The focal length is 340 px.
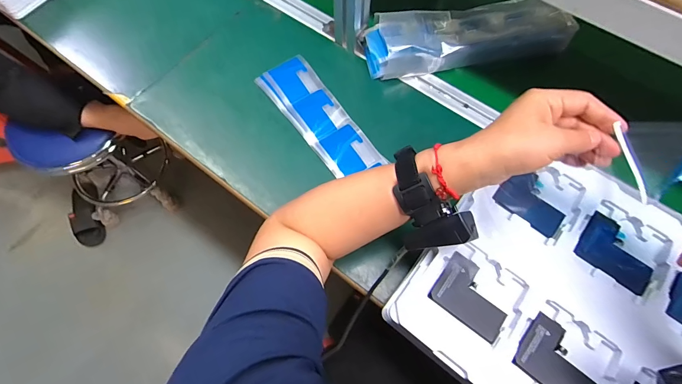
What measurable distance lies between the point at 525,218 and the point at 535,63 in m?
0.32

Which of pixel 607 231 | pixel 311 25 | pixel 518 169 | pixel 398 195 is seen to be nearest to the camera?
pixel 518 169

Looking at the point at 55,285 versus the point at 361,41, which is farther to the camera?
the point at 55,285

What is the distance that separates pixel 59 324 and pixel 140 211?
1.435ft

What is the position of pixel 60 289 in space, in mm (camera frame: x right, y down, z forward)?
(-941, 328, 1150)

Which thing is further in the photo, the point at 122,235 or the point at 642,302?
the point at 122,235

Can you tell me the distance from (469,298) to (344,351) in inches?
8.60

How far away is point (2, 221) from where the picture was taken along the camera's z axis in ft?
3.85

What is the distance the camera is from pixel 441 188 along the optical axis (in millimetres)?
314

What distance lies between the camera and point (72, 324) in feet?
3.71

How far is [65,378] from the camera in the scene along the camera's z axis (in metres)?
1.07

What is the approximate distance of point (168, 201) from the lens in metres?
1.17

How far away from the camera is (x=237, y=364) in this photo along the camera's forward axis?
0.685 feet

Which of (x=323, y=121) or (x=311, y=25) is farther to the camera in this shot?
(x=311, y=25)

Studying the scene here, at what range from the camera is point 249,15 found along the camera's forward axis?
2.009 ft

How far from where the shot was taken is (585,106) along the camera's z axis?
294 mm

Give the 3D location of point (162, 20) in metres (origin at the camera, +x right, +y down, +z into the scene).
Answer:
(-0.328, -0.314, 0.628)

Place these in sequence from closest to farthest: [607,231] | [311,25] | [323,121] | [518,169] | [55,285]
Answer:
[518,169] → [607,231] → [323,121] → [311,25] → [55,285]

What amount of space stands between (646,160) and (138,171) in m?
1.27

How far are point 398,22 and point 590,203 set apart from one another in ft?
1.18

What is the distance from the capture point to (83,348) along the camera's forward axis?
1.12 m

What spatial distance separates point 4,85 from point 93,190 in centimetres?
48.8

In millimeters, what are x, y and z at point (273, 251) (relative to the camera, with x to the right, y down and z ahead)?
(-63, 57, 324)
